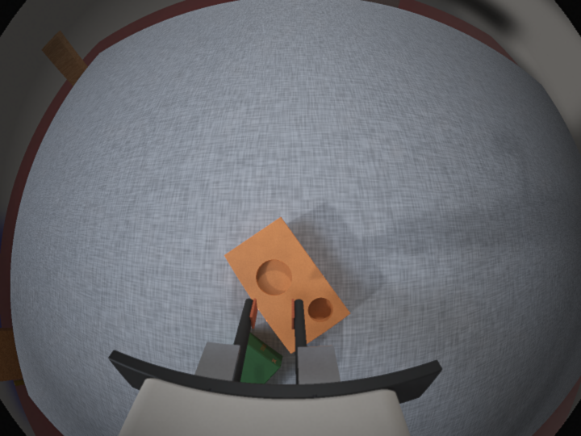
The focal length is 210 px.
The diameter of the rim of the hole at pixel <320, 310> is 2 cm.
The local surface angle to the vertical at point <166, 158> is 90°.
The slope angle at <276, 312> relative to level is 0°.
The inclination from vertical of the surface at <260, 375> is 90°.
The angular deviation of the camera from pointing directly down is 16°.
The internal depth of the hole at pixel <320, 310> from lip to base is 1 cm.
